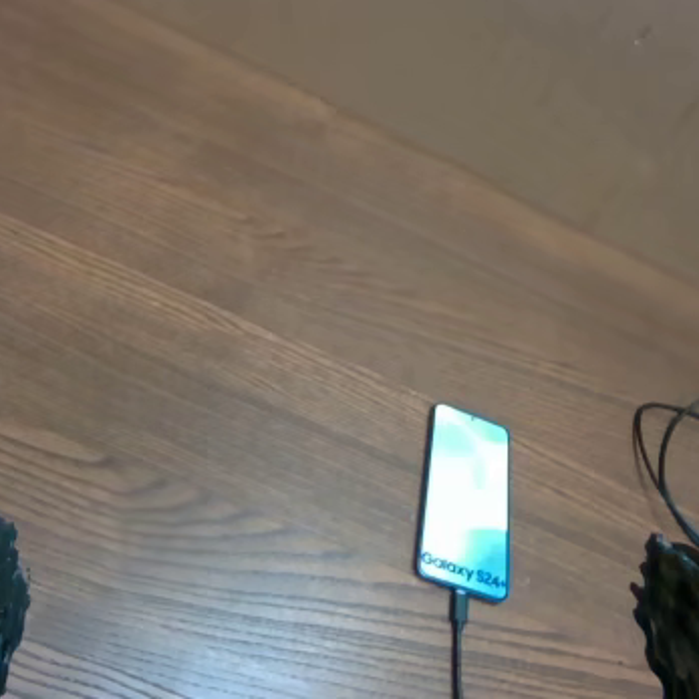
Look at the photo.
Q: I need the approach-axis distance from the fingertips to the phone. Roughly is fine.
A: Around 31cm to go.
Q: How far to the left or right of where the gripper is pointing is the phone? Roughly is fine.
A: 10cm right, roughly.
